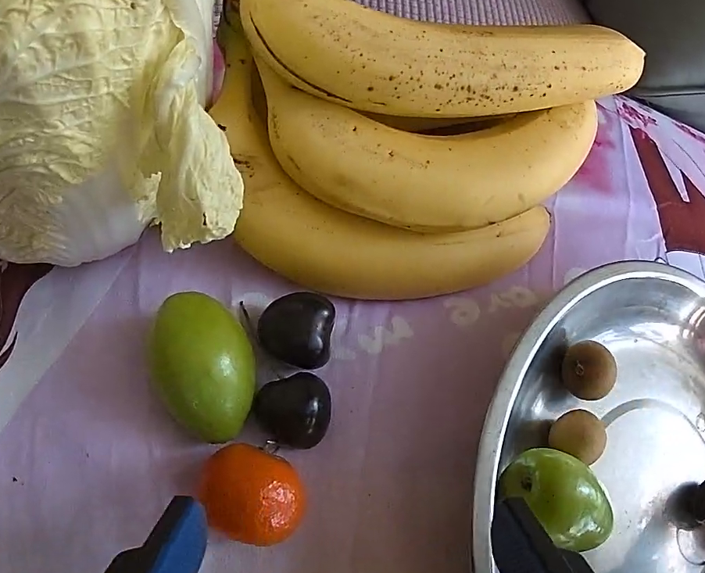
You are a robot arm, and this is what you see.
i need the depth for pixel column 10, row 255 ~15.9 cm
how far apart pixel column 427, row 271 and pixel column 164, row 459 ~13.0 cm
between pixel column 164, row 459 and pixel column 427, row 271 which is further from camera pixel column 427, row 271
